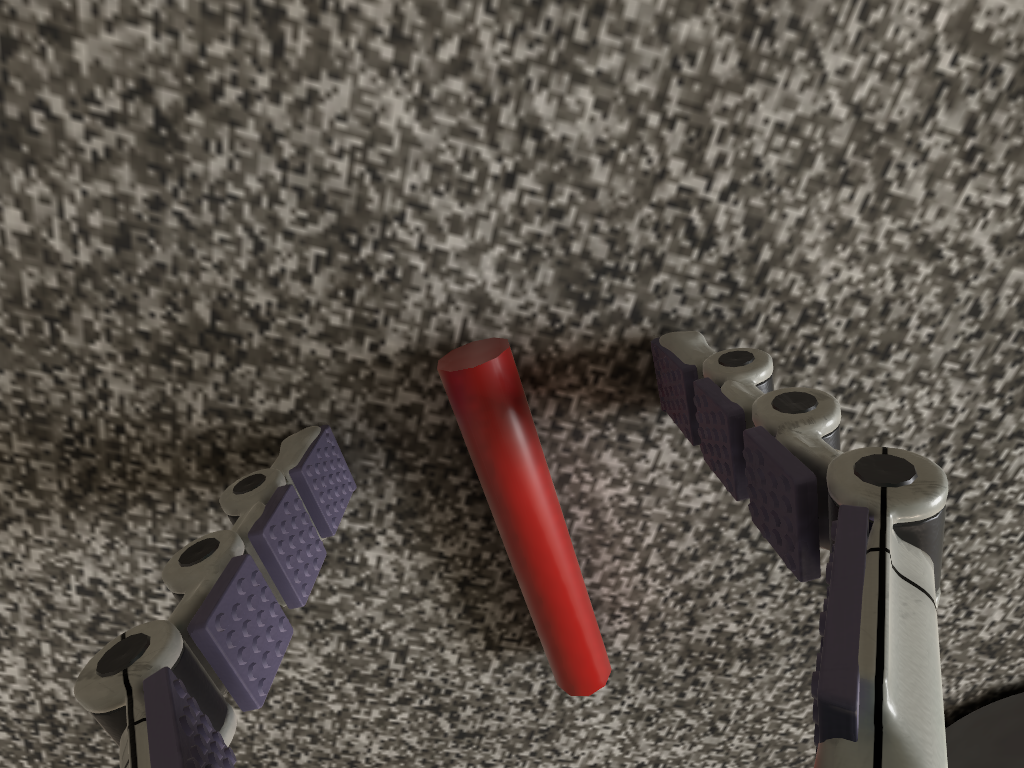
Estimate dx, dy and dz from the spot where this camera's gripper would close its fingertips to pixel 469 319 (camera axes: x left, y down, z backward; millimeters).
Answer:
(8, -30, 2)

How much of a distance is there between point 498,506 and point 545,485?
0.046 feet

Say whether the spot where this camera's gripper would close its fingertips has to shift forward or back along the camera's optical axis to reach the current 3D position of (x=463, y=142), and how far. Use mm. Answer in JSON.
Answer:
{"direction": "back", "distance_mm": 19}

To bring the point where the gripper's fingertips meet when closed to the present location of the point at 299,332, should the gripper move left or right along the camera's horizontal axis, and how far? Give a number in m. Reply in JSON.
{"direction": "left", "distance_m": 0.053}

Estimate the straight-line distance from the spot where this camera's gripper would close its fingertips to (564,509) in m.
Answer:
0.041

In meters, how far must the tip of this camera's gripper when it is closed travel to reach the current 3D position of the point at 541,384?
0.019

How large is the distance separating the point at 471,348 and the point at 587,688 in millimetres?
118

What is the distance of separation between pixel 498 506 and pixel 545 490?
1.4 cm

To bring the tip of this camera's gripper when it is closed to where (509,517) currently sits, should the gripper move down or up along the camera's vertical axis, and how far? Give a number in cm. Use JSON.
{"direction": "down", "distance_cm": 2.4}

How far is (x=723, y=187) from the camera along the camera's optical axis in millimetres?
137

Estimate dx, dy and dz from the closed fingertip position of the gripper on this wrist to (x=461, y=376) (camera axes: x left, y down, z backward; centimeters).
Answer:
(0.9, -1.5, 1.6)

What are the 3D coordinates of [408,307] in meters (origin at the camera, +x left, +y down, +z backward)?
(0.027, -0.020, -0.145)

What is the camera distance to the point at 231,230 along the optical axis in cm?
13.5

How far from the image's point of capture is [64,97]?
122mm

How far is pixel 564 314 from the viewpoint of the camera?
14.8 centimetres

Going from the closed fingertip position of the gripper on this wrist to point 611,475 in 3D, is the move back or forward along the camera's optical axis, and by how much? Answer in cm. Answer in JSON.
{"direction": "forward", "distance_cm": 1.9}

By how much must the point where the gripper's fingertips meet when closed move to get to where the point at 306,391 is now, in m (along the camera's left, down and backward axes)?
(0.054, -0.011, -0.004)

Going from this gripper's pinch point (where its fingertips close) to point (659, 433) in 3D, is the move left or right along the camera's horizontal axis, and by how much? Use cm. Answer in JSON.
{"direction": "right", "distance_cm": 4.8}

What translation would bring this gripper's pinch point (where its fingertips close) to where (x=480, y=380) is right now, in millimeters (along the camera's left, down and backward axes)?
(4, -14, 17)

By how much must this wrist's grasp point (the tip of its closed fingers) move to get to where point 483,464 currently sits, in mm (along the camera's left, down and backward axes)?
(4, 8, 5)
